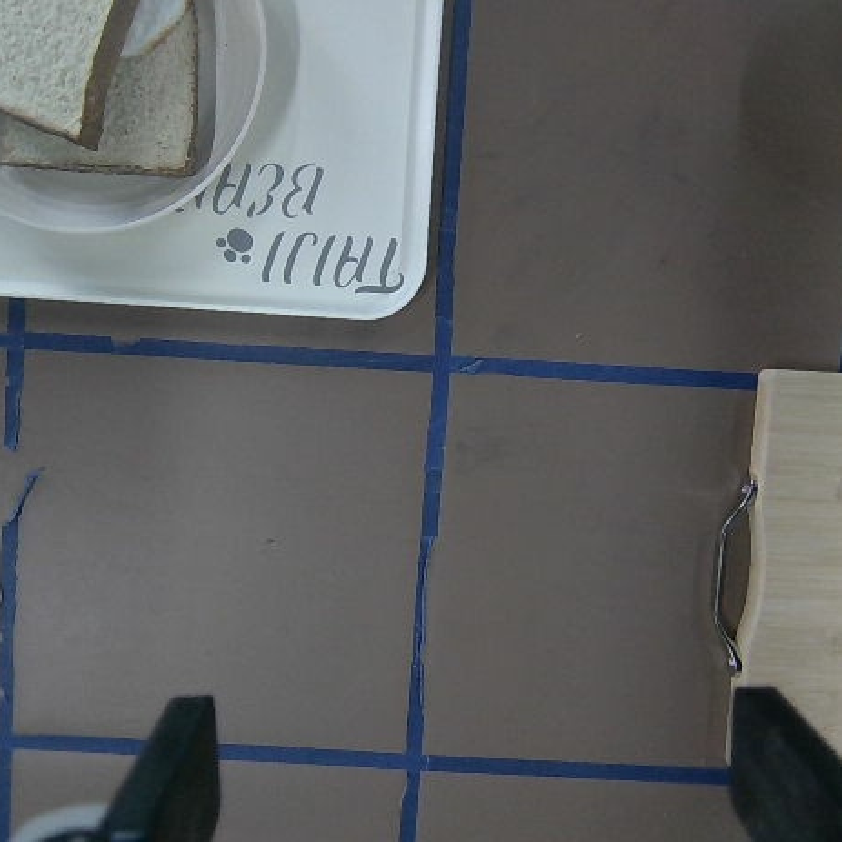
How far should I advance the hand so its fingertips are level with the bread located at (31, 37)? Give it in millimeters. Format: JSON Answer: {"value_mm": 296}
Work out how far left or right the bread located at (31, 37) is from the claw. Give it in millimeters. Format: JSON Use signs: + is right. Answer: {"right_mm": -207}
